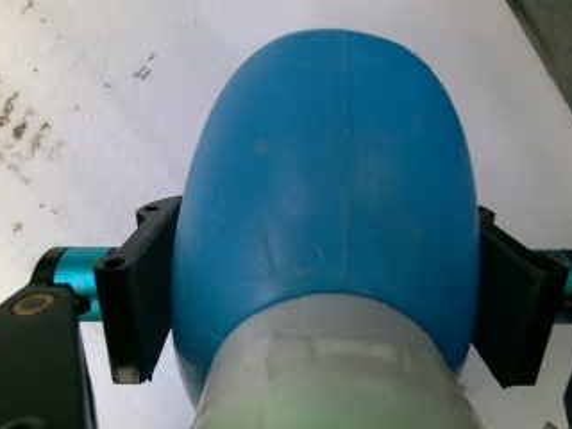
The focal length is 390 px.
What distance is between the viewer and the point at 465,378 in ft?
0.89

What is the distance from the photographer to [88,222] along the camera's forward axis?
0.24 m

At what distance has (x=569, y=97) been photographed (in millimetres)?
293

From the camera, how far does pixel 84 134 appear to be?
21.9cm

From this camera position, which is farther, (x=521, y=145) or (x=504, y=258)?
(x=521, y=145)

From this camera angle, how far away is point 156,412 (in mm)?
280

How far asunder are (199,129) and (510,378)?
187 millimetres

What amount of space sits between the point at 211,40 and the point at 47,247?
16.4 cm

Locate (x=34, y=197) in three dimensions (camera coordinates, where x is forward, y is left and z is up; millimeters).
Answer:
(231, 153, 10)

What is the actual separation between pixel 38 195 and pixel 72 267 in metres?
0.18

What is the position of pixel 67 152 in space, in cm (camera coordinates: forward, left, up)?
(22.3, 12.8, 3.6)

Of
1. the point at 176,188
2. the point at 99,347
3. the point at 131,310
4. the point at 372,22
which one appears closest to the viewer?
the point at 131,310

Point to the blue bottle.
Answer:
[329, 195]

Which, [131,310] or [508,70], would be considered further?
[508,70]

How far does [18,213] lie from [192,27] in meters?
0.15

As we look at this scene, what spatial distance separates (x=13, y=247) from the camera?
0.793 feet

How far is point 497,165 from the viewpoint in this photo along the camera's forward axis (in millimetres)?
225

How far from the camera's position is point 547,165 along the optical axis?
225 millimetres
